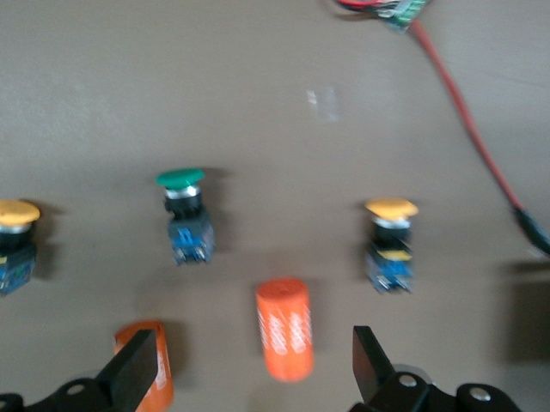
does the camera sit more than 40 centimeters from the yellow button seen at (x=391, y=245)
a) No b) Yes
a) No
Find the distance between the point at (x=440, y=193) and the camera.
a) 104.1 centimeters b) 45.7 centimeters c) 69.0 centimeters d) 30.3 centimeters
d) 30.3 centimeters
Please tell me the depth of the green button seen at (x=186, y=215) as seen from the camera.
a) 27.9 centimeters b) 79.8 centimeters c) 16.5 centimeters d) 47.2 centimeters
a) 27.9 centimeters
is the camera less than 20 centimeters away from the point at (x=29, y=308)
a) No b) Yes
a) No
Distance from camera to the point at (x=350, y=136): does it exceed 70 centimeters?
a) Yes b) No
b) No
How distant is the green button seen at (x=186, y=215) from the yellow button seen at (x=391, y=245)?
a) 10.9 centimeters b) 17.6 centimeters c) 6.7 centimeters d) 28.5 centimeters
b) 17.6 centimeters
